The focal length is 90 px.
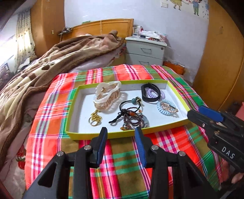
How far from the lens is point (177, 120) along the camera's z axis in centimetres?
20.4

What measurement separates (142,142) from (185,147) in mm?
154

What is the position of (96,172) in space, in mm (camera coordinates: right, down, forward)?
(-44, 119, 131)

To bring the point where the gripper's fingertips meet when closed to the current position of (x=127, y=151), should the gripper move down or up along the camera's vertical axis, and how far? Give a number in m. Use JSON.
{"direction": "down", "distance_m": 0.053}

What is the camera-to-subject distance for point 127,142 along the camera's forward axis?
17.3 cm

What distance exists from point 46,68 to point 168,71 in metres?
0.851

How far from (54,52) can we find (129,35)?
100.6 cm

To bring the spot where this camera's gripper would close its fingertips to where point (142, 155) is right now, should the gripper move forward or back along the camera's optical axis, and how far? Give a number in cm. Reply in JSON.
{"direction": "back", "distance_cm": 5.6}

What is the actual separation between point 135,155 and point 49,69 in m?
0.568

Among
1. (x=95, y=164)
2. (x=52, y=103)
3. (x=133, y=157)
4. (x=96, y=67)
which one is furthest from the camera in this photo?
(x=96, y=67)

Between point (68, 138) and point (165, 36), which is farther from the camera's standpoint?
point (165, 36)

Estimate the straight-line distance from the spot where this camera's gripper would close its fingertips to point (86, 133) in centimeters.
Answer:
6.3

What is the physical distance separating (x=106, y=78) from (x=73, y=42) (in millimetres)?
1224

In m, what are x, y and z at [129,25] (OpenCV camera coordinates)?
(0.116, -1.038, 0.905)

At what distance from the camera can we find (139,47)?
776mm

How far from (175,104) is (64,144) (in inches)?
11.91

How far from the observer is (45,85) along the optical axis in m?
0.351

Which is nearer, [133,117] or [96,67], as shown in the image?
[133,117]

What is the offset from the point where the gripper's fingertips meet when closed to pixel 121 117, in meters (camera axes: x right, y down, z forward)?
(0.001, -0.008, 0.082)

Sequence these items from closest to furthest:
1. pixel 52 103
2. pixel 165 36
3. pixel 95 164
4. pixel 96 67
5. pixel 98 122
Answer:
1. pixel 95 164
2. pixel 98 122
3. pixel 52 103
4. pixel 96 67
5. pixel 165 36

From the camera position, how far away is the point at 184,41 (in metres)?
0.827

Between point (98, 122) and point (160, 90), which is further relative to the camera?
point (160, 90)

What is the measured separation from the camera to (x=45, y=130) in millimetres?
177

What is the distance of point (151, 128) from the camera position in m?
0.160

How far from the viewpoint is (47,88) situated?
1.139 feet

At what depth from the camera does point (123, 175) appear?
130 mm

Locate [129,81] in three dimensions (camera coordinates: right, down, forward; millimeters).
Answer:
(25, -70, 263)
